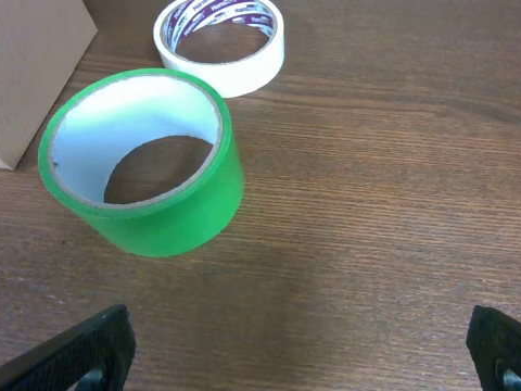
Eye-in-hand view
Operator: Measured horizontally, which side edge of the photo is a longer distance from the green tape roll at (x=147, y=104): right or left?
Robot: right
Operator: Hit the green tape roll at (x=147, y=104) sideways toward the farthest side edge of the frame. Which way is that, right or left?
Robot: right
